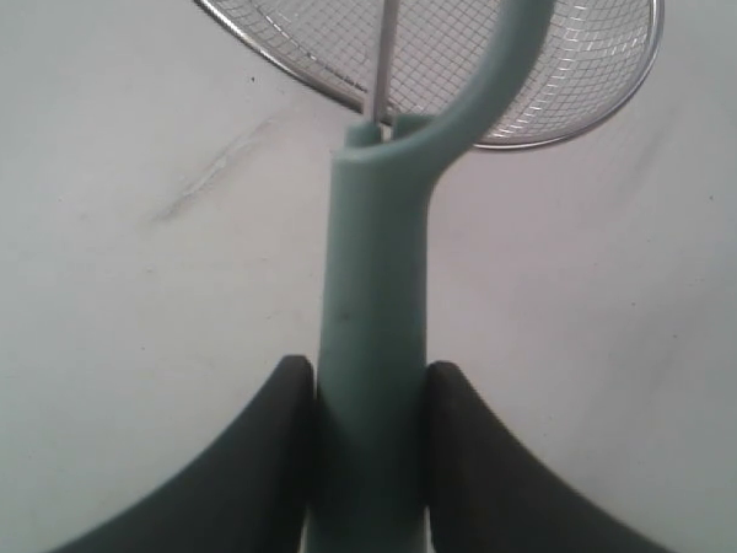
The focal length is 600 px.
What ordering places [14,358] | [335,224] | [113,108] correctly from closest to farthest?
1. [335,224]
2. [14,358]
3. [113,108]

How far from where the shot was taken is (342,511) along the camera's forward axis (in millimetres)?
101

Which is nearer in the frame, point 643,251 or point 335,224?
point 335,224

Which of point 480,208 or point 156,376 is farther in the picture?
point 480,208

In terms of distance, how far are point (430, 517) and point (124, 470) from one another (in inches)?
8.46

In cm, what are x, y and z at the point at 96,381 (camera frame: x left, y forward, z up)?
(12.7, 28.8, -4.9)

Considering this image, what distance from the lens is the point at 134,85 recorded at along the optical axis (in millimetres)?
330

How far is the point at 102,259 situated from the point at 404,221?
0.241 m

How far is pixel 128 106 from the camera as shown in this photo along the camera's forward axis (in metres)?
0.326

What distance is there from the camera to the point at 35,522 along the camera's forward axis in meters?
0.270

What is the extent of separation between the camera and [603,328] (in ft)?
1.061

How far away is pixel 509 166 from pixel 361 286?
0.855ft

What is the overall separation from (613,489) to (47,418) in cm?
26.8

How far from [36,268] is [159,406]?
0.300 feet

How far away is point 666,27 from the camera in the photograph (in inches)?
15.02

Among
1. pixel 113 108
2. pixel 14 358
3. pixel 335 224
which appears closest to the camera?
pixel 335 224

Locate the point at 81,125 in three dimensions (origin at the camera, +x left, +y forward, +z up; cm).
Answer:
(15.2, 32.1, 8.0)

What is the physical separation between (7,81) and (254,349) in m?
0.198

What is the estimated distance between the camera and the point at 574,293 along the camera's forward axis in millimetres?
327

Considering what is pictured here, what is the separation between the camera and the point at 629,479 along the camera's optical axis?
0.304m

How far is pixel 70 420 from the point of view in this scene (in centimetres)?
28.2

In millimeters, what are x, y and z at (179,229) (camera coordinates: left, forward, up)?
(97, 311, 24)

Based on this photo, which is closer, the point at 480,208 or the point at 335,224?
the point at 335,224
